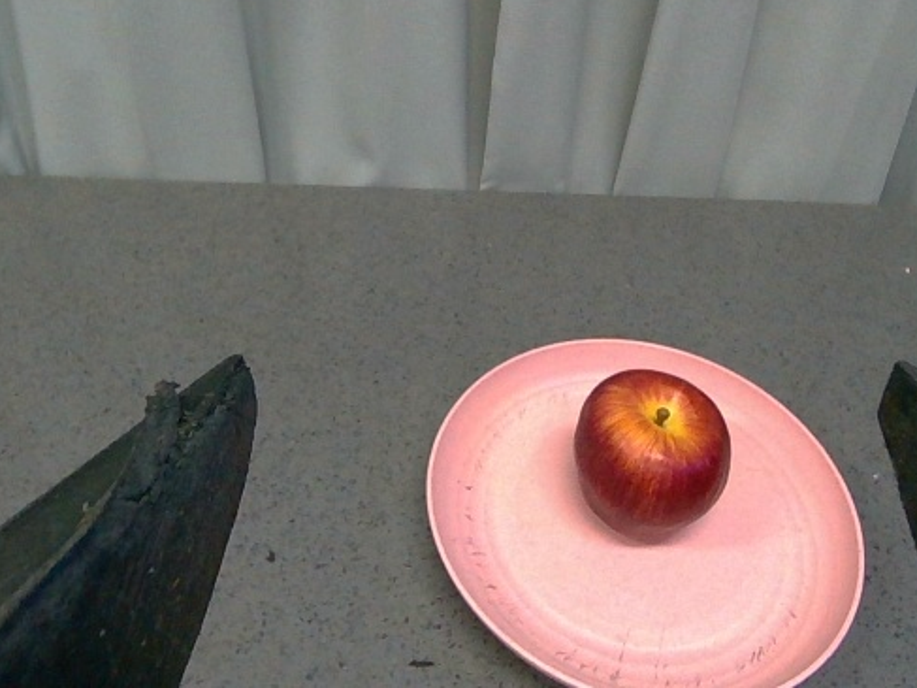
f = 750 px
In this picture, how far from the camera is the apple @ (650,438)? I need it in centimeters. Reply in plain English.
Along the camera's viewing axis, the apple @ (650,438) is 36.3cm out.

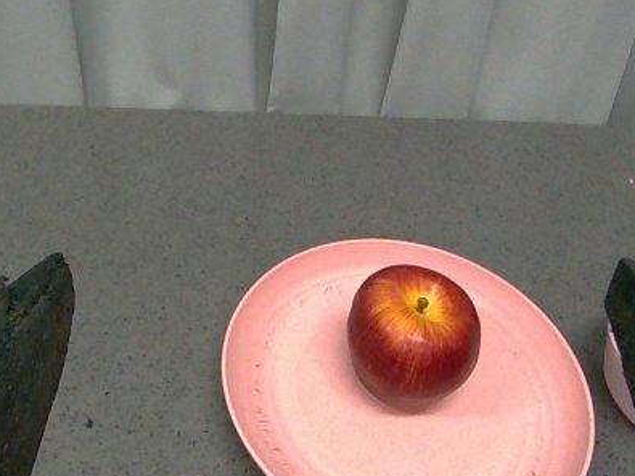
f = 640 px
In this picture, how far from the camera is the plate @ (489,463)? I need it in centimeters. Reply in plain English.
Along the camera's viewing axis, the plate @ (489,463) is 36.8cm out.

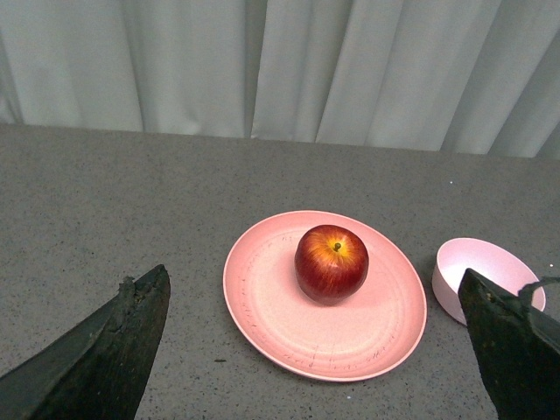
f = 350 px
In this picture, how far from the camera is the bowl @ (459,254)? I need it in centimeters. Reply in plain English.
Along the camera's viewing axis, the bowl @ (459,254) is 44.7cm out.

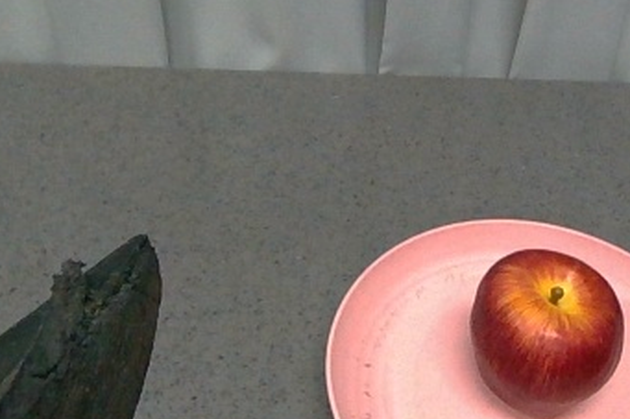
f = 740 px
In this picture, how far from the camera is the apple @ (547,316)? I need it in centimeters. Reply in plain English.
Along the camera's viewing axis, the apple @ (547,316) is 36.4cm out.

